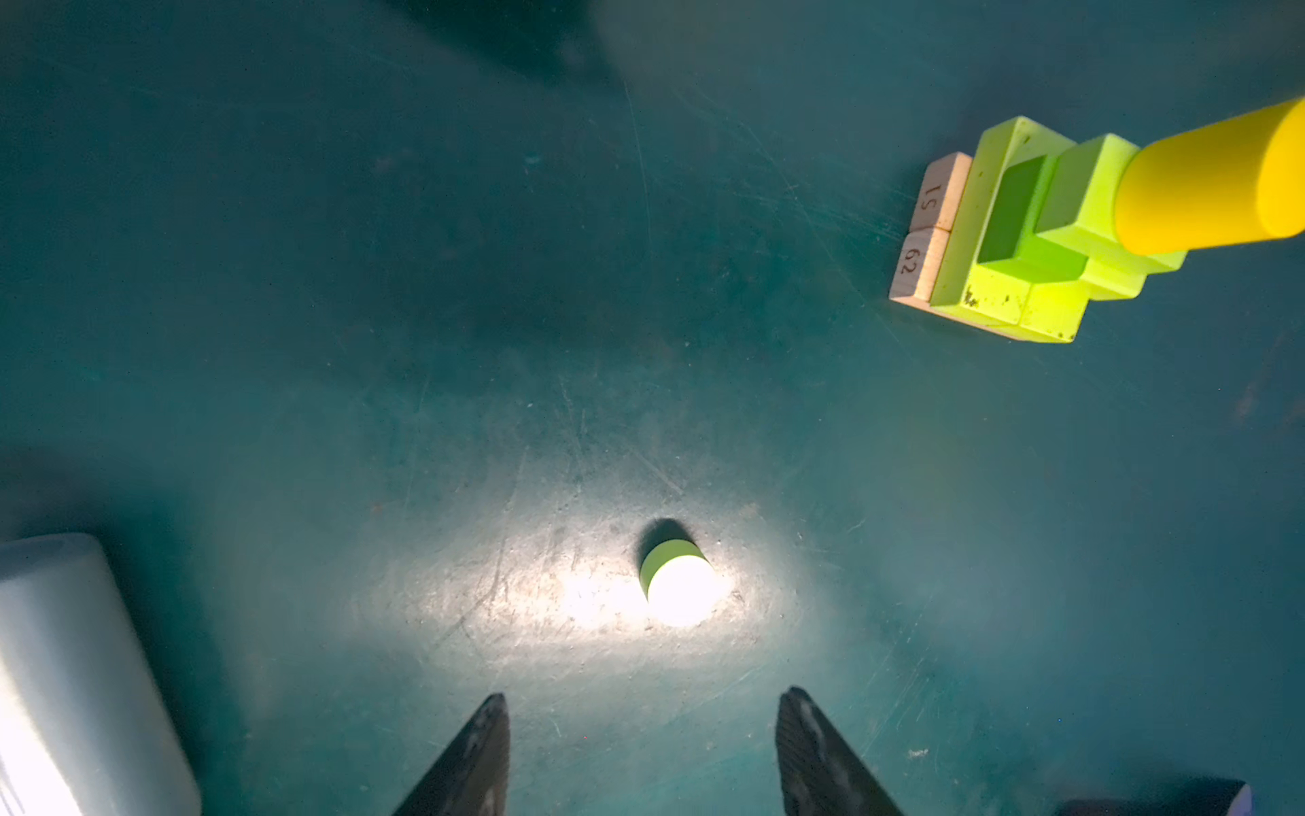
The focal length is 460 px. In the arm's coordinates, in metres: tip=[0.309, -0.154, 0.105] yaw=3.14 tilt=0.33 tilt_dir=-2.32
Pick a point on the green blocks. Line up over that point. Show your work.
Green blocks: at (1017, 233)
Going straight down, the gripper lands at: (586, 517)
Offset right in the image ≈ 0.137 m
Offset up in the image ≈ 0.098 m
Image right, in the arm's axes = (cos(yaw), sin(yaw)) = (cos(3.14), sin(3.14)) = (-1.000, 0.002)
Image up, in the arm's axes = (-sin(yaw), cos(yaw)) = (-0.002, -1.000)
Move = offset right × image right + offset up × image up = 0.137 × (-1.000, 0.002) + 0.098 × (-0.002, -1.000) = (-0.137, -0.098) m
Goal = tip + move = (0.309, -0.154) + (-0.137, -0.098) = (0.172, -0.252) m
Length of the move = √((-0.137)² + (-0.098)²) = 0.168 m
Lined up before the move (within 0.02 m)? 0.168 ≥ 0.02, so no
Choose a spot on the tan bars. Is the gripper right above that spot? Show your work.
Tan bars: at (928, 226)
Going straight down, the gripper lands at: (586, 517)
Offset right in the image ≈ 0.134 m
Offset up in the image ≈ 0.106 m
Image right, in the arm's axes = (cos(yaw), sin(yaw)) = (cos(3.14), sin(3.14)) = (-1.000, 0.002)
Image up, in the arm's axes = (-sin(yaw), cos(yaw)) = (-0.002, -1.000)
Move = offset right × image right + offset up × image up = 0.134 × (-1.000, 0.002) + 0.106 × (-0.002, -1.000) = (-0.134, -0.106) m
Goal = tip + move = (0.309, -0.154) + (-0.134, -0.106) = (0.175, -0.260) m
Length of the move = √((-0.134)² + (-0.106)²) = 0.171 m
Lined up (within 0.02 m)? 0.171 ≥ 0.02, so no
